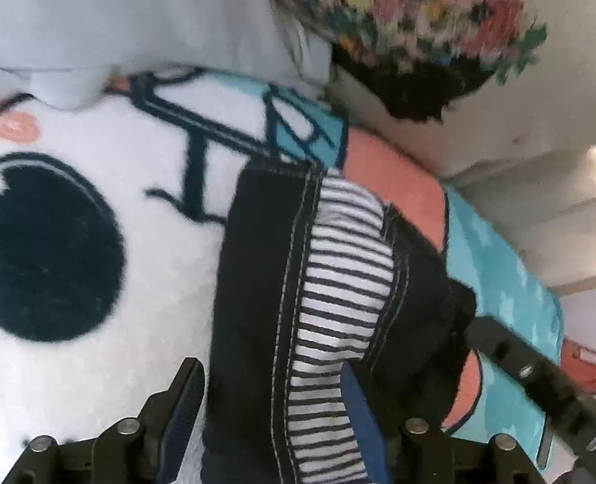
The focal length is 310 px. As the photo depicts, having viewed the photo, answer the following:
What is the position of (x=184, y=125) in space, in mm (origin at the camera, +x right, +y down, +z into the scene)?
(-66, -72, 170)

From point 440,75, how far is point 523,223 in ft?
1.126

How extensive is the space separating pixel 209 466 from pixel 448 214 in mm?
299

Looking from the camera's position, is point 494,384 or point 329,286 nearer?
point 329,286

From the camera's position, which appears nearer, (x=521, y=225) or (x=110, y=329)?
(x=110, y=329)

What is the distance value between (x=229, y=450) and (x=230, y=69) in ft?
0.728

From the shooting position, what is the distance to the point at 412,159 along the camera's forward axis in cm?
28.9

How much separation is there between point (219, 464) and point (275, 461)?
2.2 centimetres

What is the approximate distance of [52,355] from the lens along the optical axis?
0.095m

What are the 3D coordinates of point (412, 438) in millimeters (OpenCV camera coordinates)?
(31, 49, 64)

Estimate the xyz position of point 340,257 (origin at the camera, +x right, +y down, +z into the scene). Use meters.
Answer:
(0.018, 0.006, 0.129)

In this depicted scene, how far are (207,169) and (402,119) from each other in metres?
0.152

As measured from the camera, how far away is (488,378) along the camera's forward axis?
0.269 metres

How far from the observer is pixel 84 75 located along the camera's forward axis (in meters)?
0.132

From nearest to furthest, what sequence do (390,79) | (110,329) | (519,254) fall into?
(110,329) < (390,79) < (519,254)

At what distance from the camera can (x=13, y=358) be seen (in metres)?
0.084

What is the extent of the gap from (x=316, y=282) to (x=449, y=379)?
89 mm

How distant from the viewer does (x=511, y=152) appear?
0.220 m

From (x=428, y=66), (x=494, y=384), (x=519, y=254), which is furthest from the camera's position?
(x=519, y=254)

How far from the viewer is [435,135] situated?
0.747ft

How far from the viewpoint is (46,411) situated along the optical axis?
0.084 meters

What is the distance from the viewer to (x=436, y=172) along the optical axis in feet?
0.987

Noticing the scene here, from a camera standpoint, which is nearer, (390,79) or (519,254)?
(390,79)
